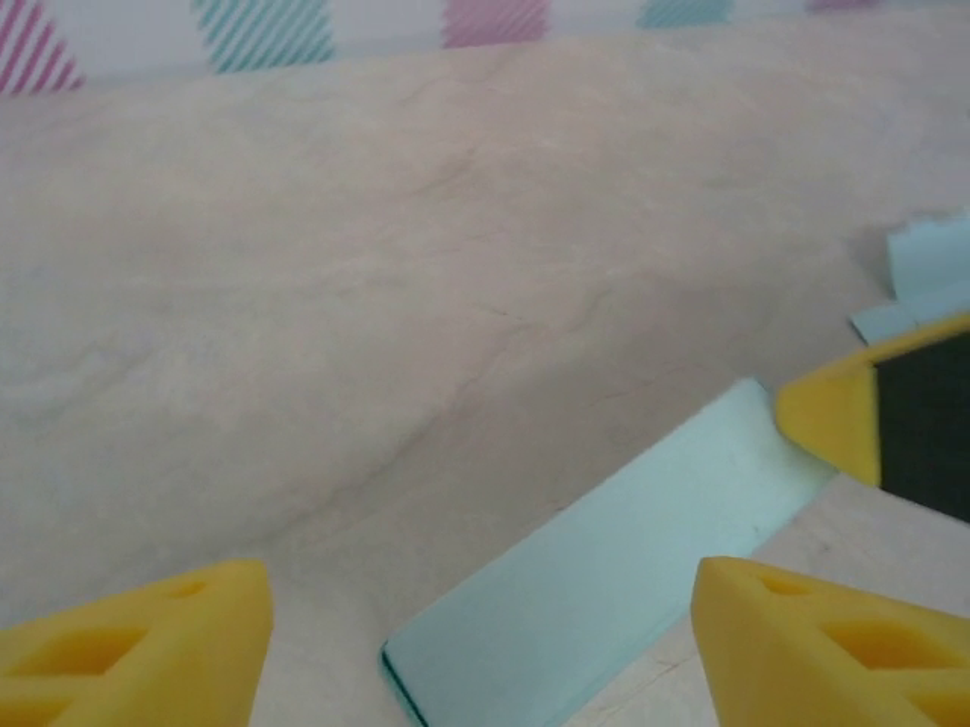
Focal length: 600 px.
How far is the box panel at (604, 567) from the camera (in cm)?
16.1
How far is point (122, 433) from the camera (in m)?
0.287
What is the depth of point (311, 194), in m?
0.377
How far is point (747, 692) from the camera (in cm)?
7.7
